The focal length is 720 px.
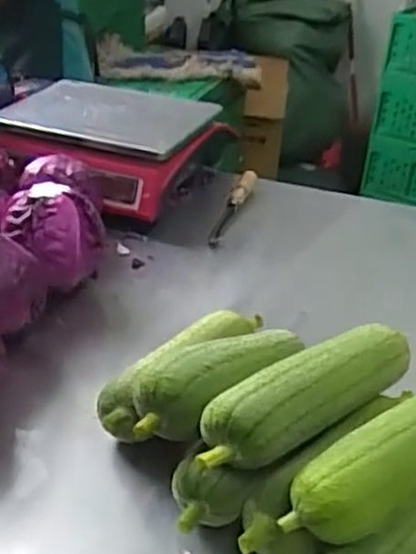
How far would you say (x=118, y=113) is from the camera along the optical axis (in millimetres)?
977

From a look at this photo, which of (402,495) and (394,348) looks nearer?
(402,495)

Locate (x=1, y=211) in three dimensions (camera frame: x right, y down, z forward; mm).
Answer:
(-229, -73, 792)

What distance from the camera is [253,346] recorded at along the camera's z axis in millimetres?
595

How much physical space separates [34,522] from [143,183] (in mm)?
456

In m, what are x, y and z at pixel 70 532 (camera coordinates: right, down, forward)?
(-0.107, 0.198, 0.536)

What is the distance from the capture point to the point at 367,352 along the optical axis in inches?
21.85

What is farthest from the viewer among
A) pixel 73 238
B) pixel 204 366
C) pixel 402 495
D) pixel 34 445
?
pixel 73 238

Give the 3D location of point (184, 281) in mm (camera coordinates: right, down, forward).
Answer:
(-27, 6, 839)

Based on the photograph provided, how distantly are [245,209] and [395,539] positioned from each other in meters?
0.555

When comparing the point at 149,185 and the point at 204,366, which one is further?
the point at 149,185

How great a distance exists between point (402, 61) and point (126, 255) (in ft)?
3.455

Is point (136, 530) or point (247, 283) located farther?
point (247, 283)

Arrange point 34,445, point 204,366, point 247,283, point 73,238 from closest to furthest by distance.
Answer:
point 204,366 < point 34,445 < point 73,238 < point 247,283

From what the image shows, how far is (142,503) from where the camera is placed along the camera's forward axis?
569mm

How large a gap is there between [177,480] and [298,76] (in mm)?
1738

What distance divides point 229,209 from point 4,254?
1.160 feet

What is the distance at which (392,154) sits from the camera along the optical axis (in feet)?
6.116

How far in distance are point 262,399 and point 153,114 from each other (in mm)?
563

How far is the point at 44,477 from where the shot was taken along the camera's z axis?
0.582m

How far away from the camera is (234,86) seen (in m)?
1.870

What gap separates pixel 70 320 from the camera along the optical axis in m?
0.773

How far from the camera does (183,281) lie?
84.0 cm
